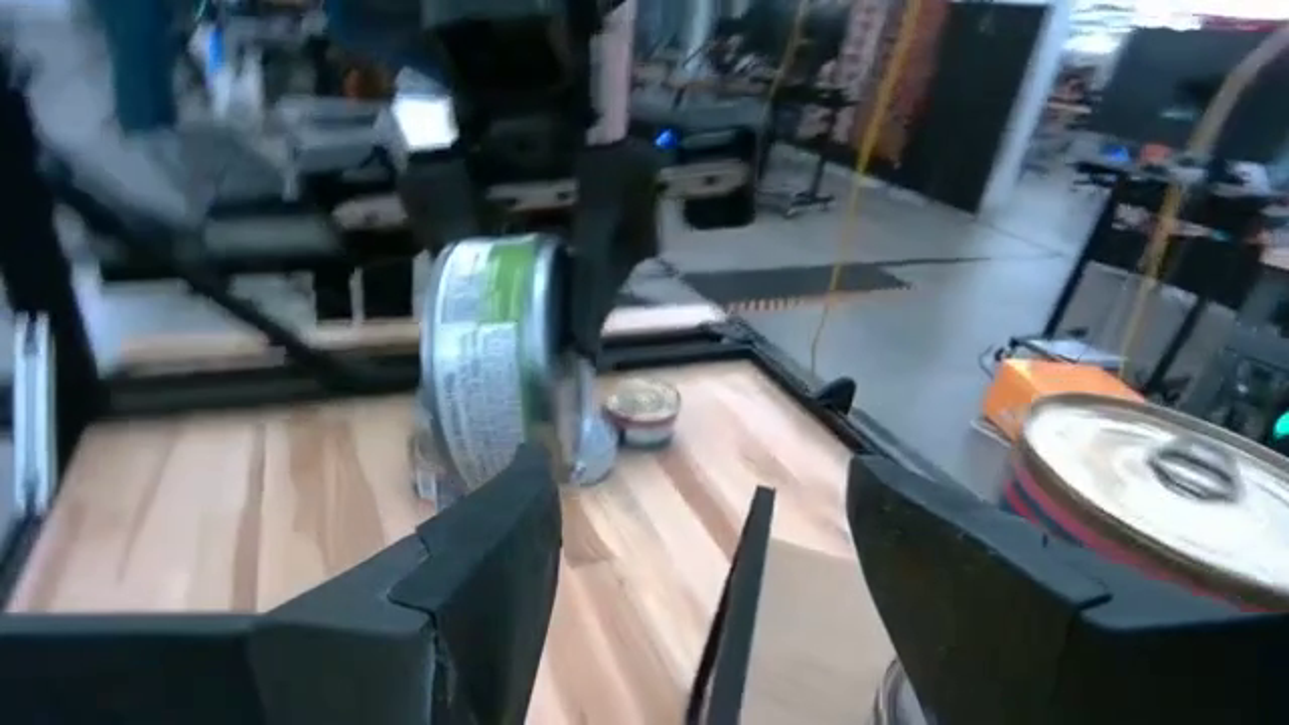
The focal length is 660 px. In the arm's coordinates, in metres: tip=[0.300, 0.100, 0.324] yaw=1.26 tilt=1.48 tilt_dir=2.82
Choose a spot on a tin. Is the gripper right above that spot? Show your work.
Tin: pixel (504, 399)
Where the gripper would land: below the picture
Error right in the picture ~ -0.051 m
Error up in the picture ~ 0.078 m
Picture right, in the arm's axes = (cos(yaw), sin(yaw)) = (cos(1.26), sin(1.26)) = (0.306, 0.952)
Picture up, in the arm's axes = (-sin(yaw), cos(yaw)) = (-0.952, 0.306)
Move = error right * picture right + error up * picture up = -0.051 * (0.306, 0.952) + 0.078 * (-0.952, 0.306) = (-0.090, -0.025) m
New position = tip + move = (0.300, 0.100) + (-0.090, -0.025) = (0.210, 0.075) m
Length of the move = sqrt((-0.090)**2 + (-0.025)**2) = 0.093 m
Lined up (within 0.02 m)? 0.093 >= 0.02, so no
